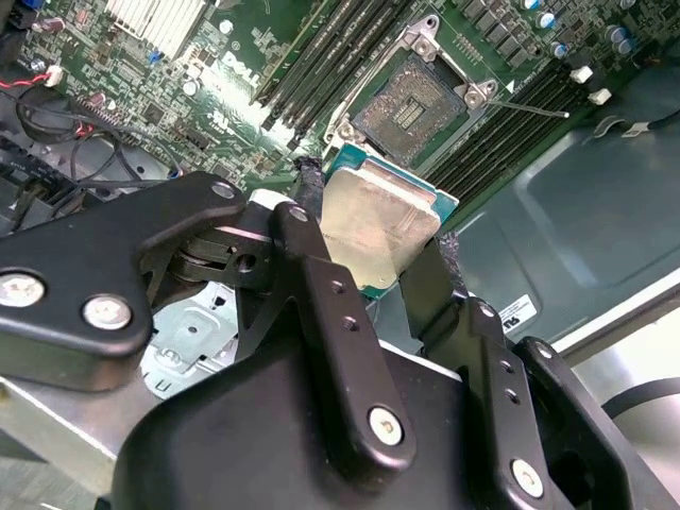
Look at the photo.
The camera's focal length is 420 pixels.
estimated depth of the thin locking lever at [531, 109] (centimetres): 27.4
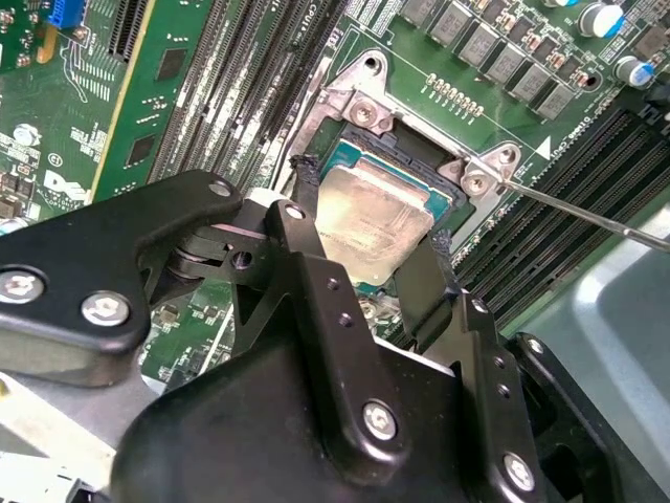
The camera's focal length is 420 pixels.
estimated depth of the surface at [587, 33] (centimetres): 11.8
